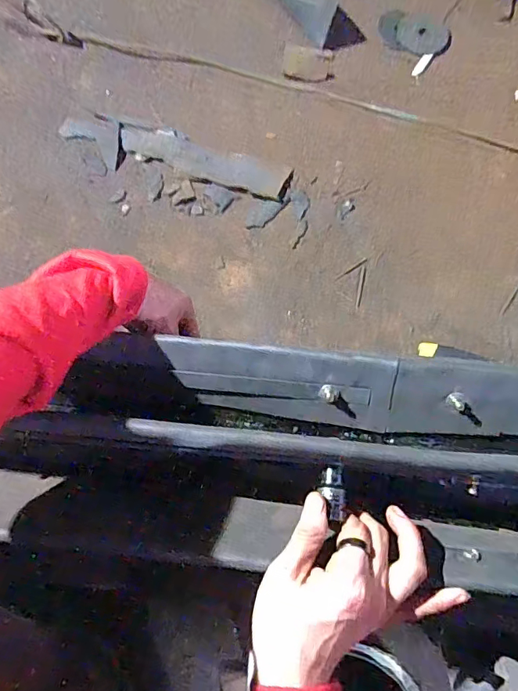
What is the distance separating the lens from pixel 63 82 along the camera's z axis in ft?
2.58

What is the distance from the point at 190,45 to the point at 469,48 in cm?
47.1

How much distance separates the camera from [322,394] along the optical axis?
398 millimetres

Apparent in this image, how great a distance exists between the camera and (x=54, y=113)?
779mm

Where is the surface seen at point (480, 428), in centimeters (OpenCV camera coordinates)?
(18.7, 7.1, 40.1)

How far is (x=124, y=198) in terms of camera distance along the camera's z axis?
752 millimetres

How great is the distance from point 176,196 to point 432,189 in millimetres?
406

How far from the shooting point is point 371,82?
2.553ft

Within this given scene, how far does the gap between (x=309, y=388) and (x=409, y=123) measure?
579 millimetres

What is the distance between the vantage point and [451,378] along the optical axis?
1.273ft

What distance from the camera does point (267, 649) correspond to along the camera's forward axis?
0.30 m

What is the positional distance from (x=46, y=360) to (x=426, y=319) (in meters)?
0.55

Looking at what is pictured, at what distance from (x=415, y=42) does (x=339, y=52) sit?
0.13m

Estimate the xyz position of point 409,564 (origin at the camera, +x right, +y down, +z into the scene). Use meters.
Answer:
(0.102, 0.148, 0.320)

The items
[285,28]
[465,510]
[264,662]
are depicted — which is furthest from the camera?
[285,28]

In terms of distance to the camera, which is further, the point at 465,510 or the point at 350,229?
the point at 350,229

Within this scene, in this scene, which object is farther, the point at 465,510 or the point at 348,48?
the point at 348,48

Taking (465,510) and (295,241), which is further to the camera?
(295,241)

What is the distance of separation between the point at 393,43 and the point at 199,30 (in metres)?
0.33

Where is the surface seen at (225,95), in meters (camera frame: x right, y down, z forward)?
(-0.055, -0.415, 0.788)

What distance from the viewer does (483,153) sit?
0.76 meters

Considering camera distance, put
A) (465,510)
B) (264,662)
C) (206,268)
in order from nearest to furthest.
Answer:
(264,662)
(465,510)
(206,268)

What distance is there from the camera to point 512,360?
27.08 inches
